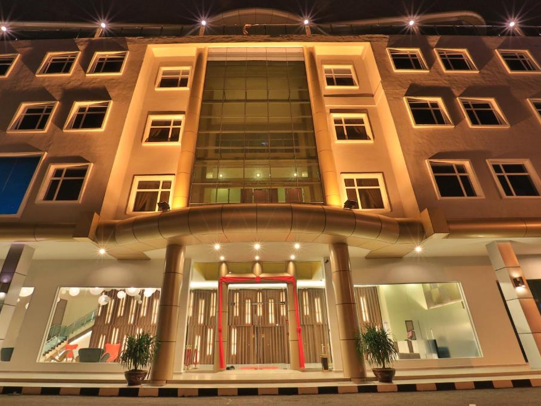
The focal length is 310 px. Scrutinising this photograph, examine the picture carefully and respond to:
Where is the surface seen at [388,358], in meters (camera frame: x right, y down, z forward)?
(3.63, 4.83, 9.65)

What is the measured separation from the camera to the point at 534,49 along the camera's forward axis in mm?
18379

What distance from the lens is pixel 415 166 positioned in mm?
13198

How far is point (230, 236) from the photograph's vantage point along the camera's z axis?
10659 millimetres

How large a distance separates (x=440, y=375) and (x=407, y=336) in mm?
2784

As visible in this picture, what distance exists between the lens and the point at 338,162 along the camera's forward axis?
1453 centimetres

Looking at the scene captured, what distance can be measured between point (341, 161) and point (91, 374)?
45.3 feet

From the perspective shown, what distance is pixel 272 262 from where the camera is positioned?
14579mm

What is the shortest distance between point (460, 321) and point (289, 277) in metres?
7.44

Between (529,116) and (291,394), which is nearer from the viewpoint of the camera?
(291,394)

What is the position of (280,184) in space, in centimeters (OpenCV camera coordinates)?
(43, -83, 1384)

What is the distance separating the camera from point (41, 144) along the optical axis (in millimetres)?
13476

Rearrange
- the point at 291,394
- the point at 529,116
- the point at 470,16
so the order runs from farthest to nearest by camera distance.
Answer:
the point at 470,16 → the point at 529,116 → the point at 291,394

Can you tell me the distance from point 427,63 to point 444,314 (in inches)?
521

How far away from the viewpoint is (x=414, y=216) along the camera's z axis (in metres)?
12.4

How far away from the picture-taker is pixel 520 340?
11625 millimetres

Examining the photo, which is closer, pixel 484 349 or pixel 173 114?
pixel 484 349

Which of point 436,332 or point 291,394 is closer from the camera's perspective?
point 291,394

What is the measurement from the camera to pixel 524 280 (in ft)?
38.0

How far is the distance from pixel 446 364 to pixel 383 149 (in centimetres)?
950

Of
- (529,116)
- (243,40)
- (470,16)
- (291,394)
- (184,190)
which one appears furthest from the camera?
(470,16)

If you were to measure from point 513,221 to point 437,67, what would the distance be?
32.6 ft

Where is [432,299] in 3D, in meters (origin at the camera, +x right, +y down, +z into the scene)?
(7.12, 4.28, 13.84)
